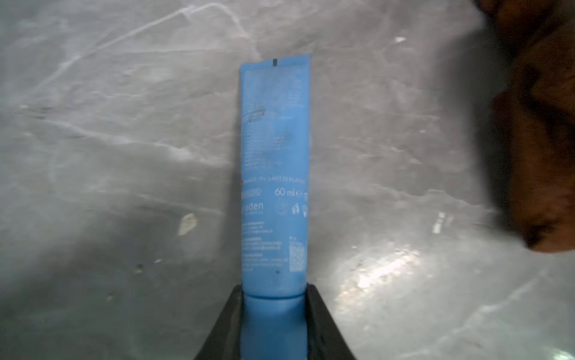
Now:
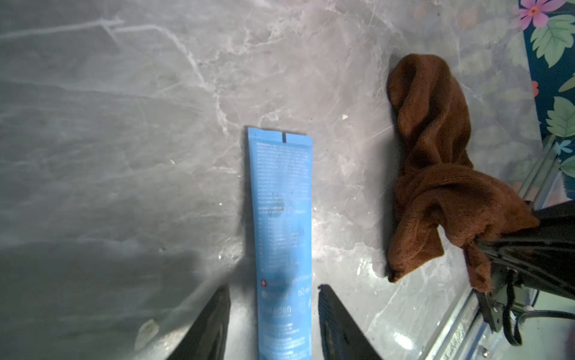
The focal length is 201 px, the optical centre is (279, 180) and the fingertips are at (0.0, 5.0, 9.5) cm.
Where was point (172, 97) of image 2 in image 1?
[220, 47]
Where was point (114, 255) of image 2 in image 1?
[173, 157]
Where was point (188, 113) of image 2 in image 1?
[230, 57]
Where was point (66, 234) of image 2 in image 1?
[150, 139]
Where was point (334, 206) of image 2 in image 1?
[388, 139]
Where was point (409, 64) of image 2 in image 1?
out of view
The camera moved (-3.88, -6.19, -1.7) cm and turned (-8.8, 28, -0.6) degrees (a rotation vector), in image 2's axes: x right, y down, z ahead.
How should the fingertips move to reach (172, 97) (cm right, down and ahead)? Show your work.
Match in image 1: (220, 47)
Lens distortion: small
Without the rotation = (220, 47) rotated by (8.8, -28, 0.6) degrees = (60, -70)
Shift in y = -70 - 97 = -167 px
Pixels from centre = -70 - 180 = -250 px
Depth = (focal length * move down - pixels from centre * move ahead) / shift = (201 * (-6.19) - (-250) * (-1.7)) / (-167) = (-1244.19 - 425) / (-167) = -1669.19 / (-167) = 10.0 cm
Right of the camera ≈ -5.3 cm
Down from the camera ≈ -3.8 cm
From the fingertips = (right, down, depth) - fingertips = (-5.3, -3.8, 10.0) - (0.0, 5.0, 9.5) = (-5.3, -8.8, 0.5) cm
Between the fingers? no
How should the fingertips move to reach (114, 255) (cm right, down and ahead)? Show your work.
Match in image 1: (173, 157)
Lens distortion: small
Without the rotation = (173, 157) rotated by (8.8, -28, 0.6) degrees = (-27, 98)
Shift in y = 98 - 255 = -157 px
Pixels from centre = 98 - 180 = -82 px
Depth = (focal length * move down - pixels from centre * move ahead) / shift = (201 * (-6.19) - (-82) * (-1.7)) / (-157) = (-1244.19 - 139.4) / (-157) = -1383.59 / (-157) = 8.8 cm
Right of the camera ≈ -7.2 cm
Down from the camera ≈ 3.1 cm
From the fingertips = (right, down, depth) - fingertips = (-7.2, 3.1, 8.8) - (0.0, 5.0, 9.5) = (-7.2, -1.9, -0.7) cm
Between the fingers? no
